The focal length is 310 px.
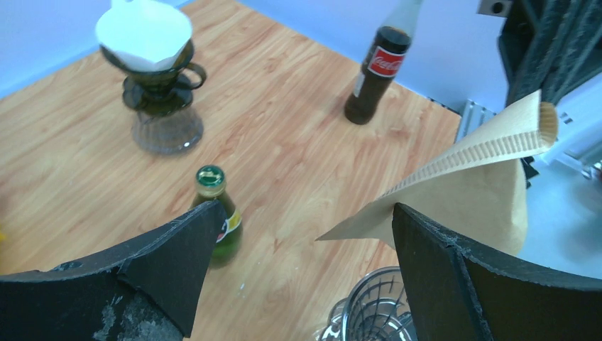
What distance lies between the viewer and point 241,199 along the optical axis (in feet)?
1.572

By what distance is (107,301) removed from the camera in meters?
0.067

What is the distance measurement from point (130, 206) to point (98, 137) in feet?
0.466

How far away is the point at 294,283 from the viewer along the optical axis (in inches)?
16.70

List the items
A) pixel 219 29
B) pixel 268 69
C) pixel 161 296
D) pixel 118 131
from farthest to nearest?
pixel 219 29 → pixel 268 69 → pixel 118 131 → pixel 161 296

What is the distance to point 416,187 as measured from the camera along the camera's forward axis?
5.35 inches

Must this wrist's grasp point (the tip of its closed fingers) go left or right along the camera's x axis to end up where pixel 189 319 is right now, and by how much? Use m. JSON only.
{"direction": "left", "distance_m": 0.043}

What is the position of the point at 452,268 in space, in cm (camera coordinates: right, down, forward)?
(4.2, 2.8, 8.9)

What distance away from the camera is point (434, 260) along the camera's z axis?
4.00 inches

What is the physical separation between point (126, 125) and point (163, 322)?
0.505 meters

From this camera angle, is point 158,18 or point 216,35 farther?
point 216,35

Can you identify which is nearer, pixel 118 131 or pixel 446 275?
pixel 446 275

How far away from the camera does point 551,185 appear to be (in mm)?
648

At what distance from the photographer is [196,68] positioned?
38.7 centimetres

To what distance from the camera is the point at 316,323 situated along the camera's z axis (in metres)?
0.401

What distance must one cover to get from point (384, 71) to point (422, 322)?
0.482 metres

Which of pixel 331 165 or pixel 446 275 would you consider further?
pixel 331 165

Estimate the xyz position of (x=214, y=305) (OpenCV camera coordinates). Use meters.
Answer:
(-0.117, 0.167, 0.387)

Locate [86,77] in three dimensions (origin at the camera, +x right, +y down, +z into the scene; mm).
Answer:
(-398, -173, 548)

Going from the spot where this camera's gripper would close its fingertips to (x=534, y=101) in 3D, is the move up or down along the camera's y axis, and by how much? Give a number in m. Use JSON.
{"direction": "up", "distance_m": 0.044}

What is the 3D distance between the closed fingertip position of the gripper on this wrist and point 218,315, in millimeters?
303

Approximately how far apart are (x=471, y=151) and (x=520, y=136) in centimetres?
1.7

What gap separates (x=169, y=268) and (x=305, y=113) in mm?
542

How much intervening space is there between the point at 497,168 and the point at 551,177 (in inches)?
27.46

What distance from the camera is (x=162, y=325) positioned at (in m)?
0.093

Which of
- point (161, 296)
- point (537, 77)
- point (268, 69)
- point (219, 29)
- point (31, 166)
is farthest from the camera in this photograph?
point (219, 29)

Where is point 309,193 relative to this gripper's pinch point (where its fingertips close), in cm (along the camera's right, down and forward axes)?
(0.7, 1.6, 36.2)
